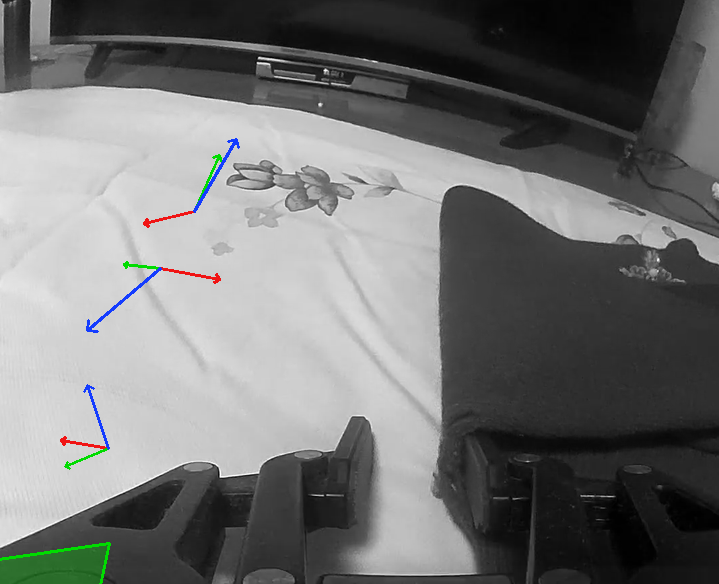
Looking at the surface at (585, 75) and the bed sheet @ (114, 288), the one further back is the surface at (585, 75).
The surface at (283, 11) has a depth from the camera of 73 cm.
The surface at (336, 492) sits 10 cm from the camera.
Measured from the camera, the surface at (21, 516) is 11 cm away.
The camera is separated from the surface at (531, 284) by 21 cm.
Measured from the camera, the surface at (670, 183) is 76 cm away.
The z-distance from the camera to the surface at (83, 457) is 13 cm.
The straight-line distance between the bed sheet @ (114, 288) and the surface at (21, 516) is 11 cm.
